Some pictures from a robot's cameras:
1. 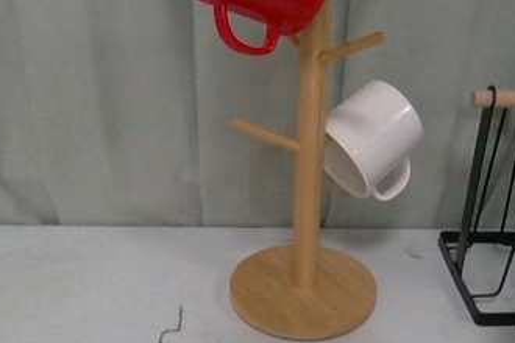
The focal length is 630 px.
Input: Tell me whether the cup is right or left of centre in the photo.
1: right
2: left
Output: 1
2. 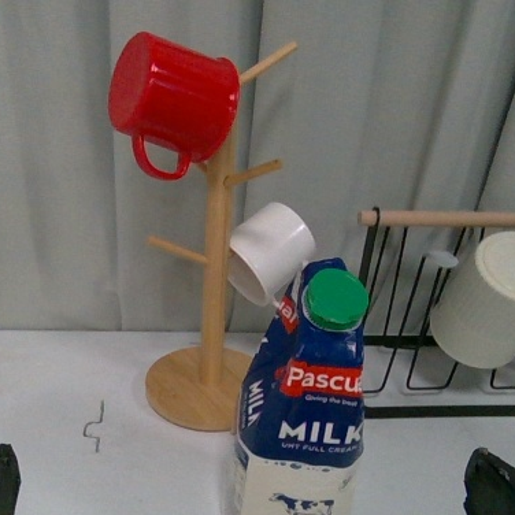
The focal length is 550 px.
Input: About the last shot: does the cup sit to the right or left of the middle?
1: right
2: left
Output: 2
